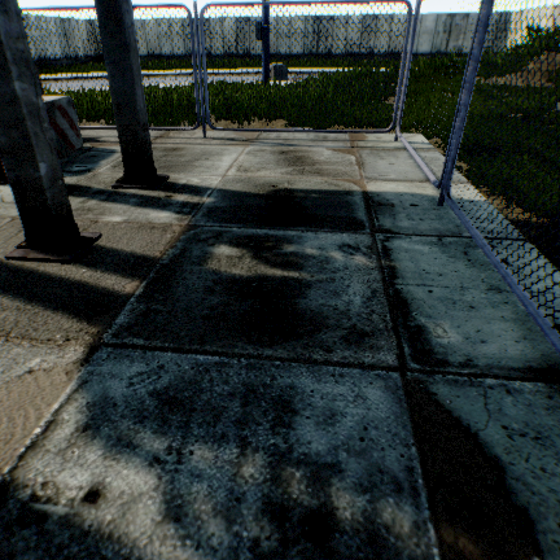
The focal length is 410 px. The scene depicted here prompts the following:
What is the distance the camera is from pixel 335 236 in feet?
13.6

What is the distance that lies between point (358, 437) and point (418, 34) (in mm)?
43094

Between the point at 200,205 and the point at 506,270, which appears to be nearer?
the point at 506,270

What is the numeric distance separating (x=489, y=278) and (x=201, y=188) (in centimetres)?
360

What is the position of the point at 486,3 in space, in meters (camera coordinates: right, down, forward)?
(1.83, -2.45, 3.99)

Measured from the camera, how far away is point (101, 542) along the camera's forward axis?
150 cm

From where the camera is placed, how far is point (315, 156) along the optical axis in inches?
281

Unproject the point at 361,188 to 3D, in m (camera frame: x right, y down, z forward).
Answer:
(1.04, -1.17, 5.55)

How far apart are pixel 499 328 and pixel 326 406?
1.42 meters

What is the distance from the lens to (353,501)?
66.8 inches

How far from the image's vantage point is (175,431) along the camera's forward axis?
198 cm

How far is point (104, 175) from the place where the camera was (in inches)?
237

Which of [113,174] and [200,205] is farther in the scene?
[113,174]

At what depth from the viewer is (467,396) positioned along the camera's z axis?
226cm

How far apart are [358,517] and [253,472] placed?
475 mm

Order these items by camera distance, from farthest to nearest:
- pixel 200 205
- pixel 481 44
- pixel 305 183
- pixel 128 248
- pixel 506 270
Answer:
pixel 305 183, pixel 200 205, pixel 481 44, pixel 128 248, pixel 506 270

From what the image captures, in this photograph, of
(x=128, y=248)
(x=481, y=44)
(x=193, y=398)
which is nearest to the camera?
(x=193, y=398)

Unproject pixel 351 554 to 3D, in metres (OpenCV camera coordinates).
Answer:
(0.27, 1.03, 1.51)

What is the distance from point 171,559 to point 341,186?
16.1 feet

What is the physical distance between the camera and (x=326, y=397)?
2.22 meters

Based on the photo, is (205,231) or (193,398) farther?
(205,231)

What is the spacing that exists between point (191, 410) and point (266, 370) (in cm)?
51

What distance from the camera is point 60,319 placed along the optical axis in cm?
280
